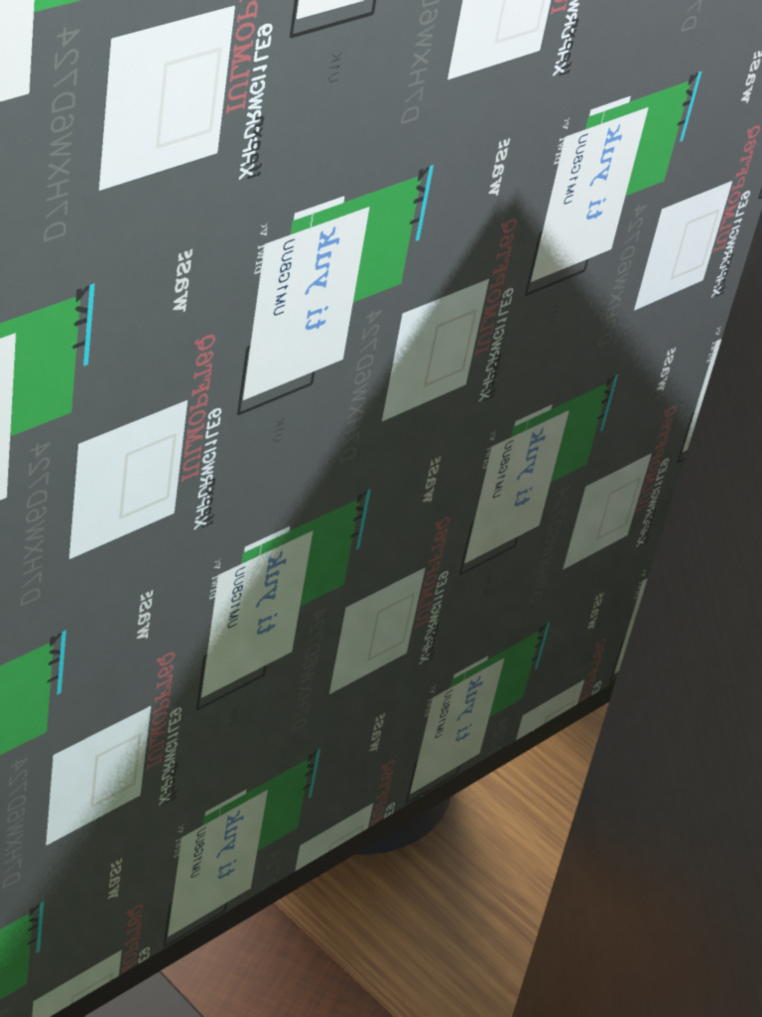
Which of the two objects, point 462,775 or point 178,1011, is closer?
point 462,775

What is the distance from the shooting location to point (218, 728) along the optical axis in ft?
1.89

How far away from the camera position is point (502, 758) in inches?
28.17

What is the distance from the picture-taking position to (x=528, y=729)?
0.72 meters

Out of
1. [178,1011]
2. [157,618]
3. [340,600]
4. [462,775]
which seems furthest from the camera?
[178,1011]

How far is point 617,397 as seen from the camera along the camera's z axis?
24.68 inches

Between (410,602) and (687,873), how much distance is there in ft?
0.50

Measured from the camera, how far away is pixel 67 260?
0.43 m

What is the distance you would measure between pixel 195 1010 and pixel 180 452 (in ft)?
1.08

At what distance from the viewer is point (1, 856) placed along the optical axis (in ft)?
1.76

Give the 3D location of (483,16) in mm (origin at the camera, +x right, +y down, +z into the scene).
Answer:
(23, -110, 481)

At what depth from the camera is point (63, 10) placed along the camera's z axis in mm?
393

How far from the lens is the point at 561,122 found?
52.6cm

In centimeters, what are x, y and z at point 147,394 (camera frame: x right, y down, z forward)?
(-5.2, -2.5, 47.4)

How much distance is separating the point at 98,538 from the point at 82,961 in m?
0.16

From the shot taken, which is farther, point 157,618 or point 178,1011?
point 178,1011

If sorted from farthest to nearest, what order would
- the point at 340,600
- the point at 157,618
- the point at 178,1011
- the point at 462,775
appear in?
the point at 178,1011 → the point at 462,775 → the point at 340,600 → the point at 157,618

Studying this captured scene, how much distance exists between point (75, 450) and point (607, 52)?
0.17m

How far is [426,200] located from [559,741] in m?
0.44

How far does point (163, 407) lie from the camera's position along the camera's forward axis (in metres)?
0.48

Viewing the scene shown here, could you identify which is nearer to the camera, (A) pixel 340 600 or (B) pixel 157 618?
(B) pixel 157 618

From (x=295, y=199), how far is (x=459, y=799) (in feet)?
1.46

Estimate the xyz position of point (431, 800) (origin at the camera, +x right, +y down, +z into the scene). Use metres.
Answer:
(0.016, 0.095, 0.696)
